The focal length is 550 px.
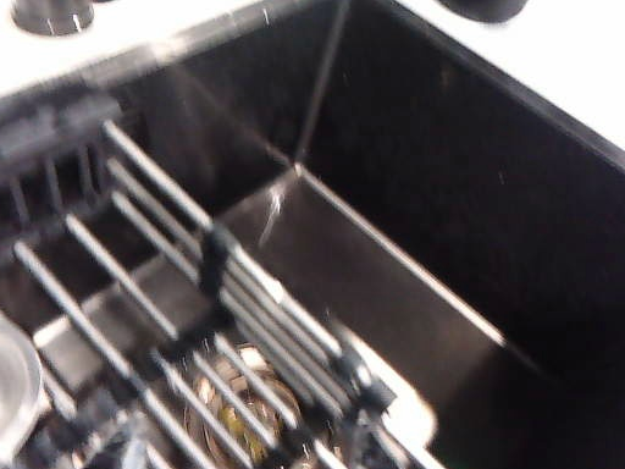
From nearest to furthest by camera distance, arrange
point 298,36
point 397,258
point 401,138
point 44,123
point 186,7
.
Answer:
point 44,123 < point 186,7 < point 298,36 < point 401,138 < point 397,258

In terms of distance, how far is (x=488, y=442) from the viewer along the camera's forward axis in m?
0.46

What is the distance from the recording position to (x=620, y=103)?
0.43 m

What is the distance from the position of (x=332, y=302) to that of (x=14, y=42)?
0.32 m

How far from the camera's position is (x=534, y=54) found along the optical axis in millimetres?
449

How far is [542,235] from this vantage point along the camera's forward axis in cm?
43.9

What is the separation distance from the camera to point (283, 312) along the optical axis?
0.28 metres

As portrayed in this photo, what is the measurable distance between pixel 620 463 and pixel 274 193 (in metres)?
0.36

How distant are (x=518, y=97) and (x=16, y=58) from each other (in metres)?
0.33

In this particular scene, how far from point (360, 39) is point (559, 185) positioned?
19.5 centimetres

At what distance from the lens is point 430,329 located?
0.51 meters

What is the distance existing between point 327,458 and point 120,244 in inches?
8.78

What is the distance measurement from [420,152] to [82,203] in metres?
0.28

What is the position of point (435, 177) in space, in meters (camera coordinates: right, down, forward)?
(0.106, -0.049, 0.480)

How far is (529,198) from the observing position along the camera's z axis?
17.02 inches

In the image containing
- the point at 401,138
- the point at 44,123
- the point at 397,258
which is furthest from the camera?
the point at 397,258

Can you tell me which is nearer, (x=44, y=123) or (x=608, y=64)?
(x=44, y=123)

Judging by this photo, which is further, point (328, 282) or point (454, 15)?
point (328, 282)

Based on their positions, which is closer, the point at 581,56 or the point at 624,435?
the point at 624,435

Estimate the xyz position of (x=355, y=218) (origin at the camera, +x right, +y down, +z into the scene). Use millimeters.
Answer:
(44, -17, 565)

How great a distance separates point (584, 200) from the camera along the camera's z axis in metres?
0.41

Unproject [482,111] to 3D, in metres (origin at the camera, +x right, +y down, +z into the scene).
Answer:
(0.129, -0.093, 0.421)

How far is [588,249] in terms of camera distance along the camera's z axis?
420 mm
